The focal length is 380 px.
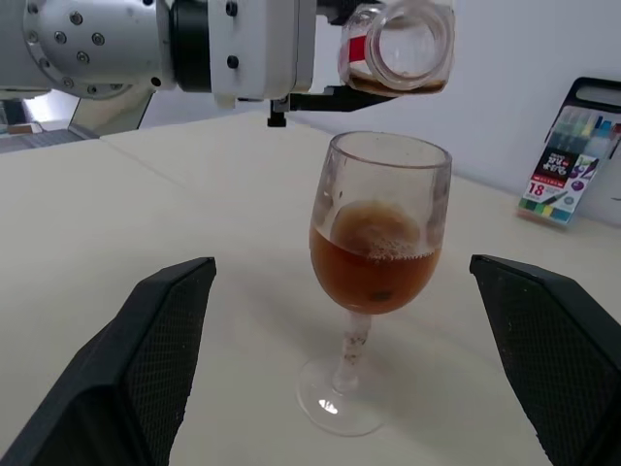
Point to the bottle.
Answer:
[399, 47]

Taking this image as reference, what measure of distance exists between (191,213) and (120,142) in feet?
0.967

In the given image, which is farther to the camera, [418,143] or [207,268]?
[418,143]

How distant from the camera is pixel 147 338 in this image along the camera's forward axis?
2.49 inches

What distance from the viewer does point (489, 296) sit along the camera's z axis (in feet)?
0.315

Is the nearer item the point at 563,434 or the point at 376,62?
the point at 563,434

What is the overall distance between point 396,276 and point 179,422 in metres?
0.126

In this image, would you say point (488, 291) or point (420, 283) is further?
point (420, 283)

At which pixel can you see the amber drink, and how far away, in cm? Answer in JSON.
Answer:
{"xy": [375, 268], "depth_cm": 17.8}

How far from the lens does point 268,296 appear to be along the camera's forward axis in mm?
330

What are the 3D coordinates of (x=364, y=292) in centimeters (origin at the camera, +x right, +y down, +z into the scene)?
(2.9, 2.9, 18.6)

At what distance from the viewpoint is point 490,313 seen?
96mm

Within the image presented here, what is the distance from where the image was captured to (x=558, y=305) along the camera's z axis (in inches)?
2.75

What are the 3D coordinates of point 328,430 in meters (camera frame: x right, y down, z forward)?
(0.015, 0.120, 0.230)

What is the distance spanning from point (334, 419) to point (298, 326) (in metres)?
0.081

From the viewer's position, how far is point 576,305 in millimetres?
69

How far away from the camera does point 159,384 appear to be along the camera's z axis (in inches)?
2.63

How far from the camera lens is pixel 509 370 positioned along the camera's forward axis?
8.5cm

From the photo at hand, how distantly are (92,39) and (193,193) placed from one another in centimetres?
32.0
